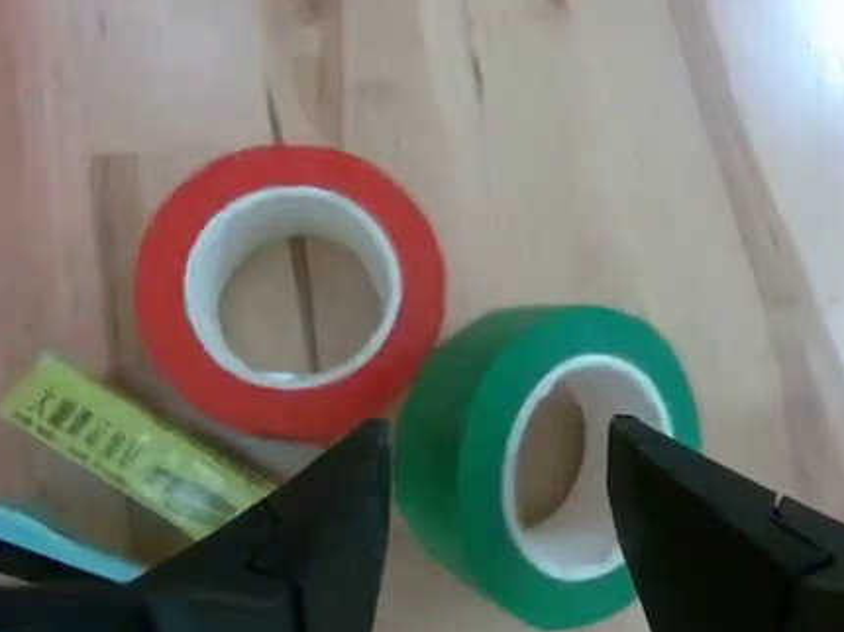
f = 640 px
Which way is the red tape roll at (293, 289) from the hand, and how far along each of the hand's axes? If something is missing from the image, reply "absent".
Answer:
4.9cm left / 1.4cm up / 5.1cm forward
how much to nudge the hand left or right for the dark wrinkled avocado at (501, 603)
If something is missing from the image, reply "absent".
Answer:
absent
